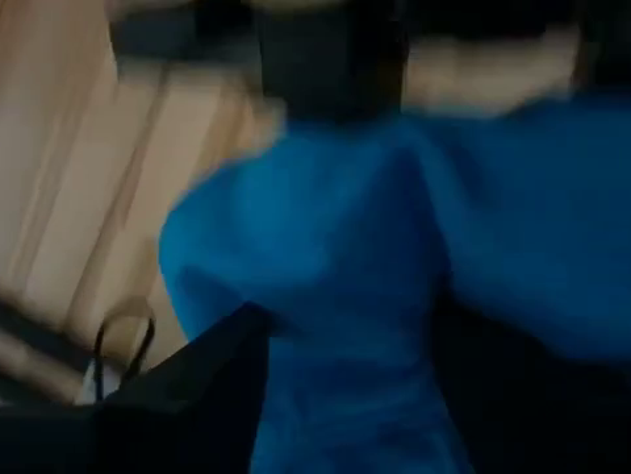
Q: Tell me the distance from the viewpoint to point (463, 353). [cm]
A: about 8.6 centimeters
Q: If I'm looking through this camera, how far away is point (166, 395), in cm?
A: about 5.8 centimeters
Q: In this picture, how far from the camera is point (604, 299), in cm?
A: about 7.9 centimeters
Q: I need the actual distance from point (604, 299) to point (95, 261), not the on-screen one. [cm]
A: about 35.9 centimeters
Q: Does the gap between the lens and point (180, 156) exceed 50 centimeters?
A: no
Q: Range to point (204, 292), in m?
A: about 0.102 meters
